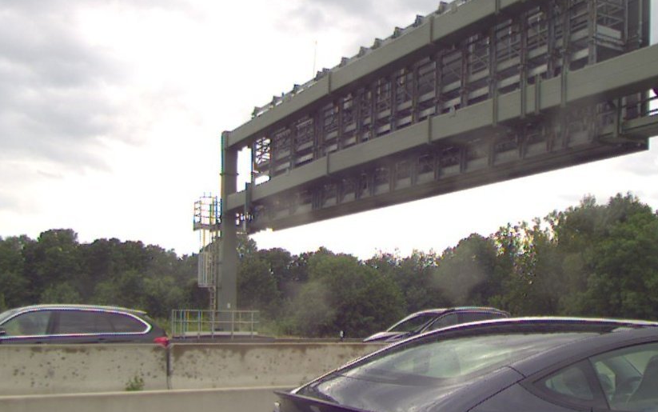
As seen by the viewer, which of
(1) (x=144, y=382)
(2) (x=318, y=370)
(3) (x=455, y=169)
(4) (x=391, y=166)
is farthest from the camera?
(4) (x=391, y=166)

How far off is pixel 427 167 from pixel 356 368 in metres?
24.5

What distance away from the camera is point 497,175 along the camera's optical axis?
23905 mm

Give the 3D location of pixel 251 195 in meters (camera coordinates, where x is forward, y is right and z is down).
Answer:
(34.78, -3.38, -0.42)

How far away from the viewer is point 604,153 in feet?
67.6

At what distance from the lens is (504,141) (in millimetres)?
24082

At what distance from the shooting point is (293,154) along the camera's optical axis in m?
33.8

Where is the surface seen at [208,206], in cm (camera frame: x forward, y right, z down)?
(3765, -571, 5)

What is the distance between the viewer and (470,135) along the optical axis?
23363mm

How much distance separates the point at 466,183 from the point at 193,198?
1740 centimetres

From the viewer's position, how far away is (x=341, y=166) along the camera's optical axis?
28.4m

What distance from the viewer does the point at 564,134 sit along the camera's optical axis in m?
20.2

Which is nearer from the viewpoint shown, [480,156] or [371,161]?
[480,156]

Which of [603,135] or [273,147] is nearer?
[603,135]

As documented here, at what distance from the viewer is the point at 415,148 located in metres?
25.2

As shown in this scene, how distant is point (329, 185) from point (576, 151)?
11617 mm

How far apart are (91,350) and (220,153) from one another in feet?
93.5

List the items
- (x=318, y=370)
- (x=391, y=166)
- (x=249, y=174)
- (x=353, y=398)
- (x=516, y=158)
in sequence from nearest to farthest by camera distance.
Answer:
(x=353, y=398), (x=318, y=370), (x=516, y=158), (x=391, y=166), (x=249, y=174)

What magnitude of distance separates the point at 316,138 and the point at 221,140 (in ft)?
26.3

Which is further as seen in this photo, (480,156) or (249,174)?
(249,174)

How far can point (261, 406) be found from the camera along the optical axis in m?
3.65

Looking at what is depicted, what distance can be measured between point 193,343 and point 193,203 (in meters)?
28.1

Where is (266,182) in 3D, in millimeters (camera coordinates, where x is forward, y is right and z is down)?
(33232, -2588, -892)
